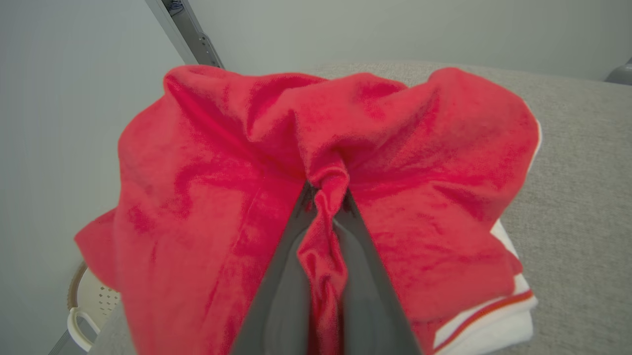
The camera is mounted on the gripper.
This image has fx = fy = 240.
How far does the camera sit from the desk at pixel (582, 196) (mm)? roughly 143 mm
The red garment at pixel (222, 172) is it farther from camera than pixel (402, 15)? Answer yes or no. no
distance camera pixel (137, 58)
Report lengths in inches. roughly 15.8 in
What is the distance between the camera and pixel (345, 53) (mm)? roughly 568 mm
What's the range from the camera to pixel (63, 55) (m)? roughly 0.316 m
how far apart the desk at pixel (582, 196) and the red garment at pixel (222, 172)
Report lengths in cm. roughly 22.2 cm
